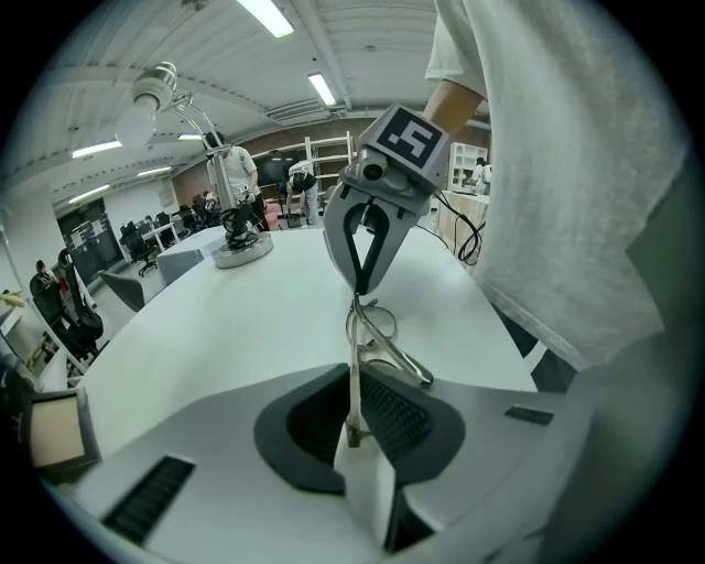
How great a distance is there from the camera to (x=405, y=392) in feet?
0.20

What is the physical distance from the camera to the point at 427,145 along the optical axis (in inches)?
5.04

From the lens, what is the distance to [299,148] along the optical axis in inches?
139.49

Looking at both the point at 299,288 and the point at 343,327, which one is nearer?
the point at 343,327

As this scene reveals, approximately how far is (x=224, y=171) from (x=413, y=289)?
1.394 ft

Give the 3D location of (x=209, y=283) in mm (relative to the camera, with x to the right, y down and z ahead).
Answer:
(-269, 11, 259)

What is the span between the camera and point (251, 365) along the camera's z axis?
0.445 feet

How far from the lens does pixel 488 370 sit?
0.12m

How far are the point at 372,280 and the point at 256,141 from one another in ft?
18.78

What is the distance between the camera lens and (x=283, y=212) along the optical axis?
4.25 m

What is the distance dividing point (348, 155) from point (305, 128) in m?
1.52

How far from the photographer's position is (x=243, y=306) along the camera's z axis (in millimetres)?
206

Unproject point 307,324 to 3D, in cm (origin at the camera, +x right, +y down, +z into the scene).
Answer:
(-4.9, 5.3, 18.0)

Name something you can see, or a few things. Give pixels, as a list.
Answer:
- glasses (370, 332)

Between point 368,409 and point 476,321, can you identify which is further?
point 476,321

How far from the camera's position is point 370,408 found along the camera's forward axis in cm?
8.1

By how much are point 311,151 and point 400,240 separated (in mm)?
4794

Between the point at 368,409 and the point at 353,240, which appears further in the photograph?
the point at 353,240
